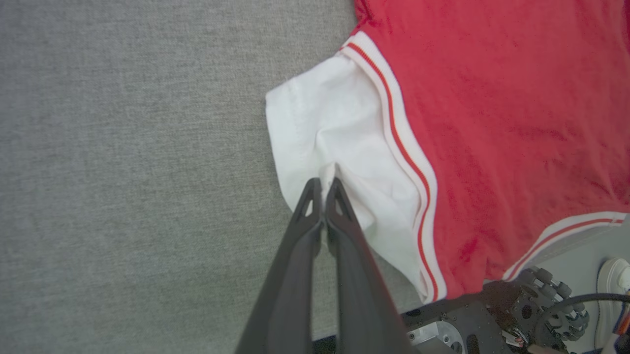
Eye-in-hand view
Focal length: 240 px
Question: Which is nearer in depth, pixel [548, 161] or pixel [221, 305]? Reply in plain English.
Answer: Pixel [221, 305].

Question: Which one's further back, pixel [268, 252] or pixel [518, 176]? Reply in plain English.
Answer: My answer is pixel [518, 176].

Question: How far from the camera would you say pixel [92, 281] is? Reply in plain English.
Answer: Depth: 111 millimeters.

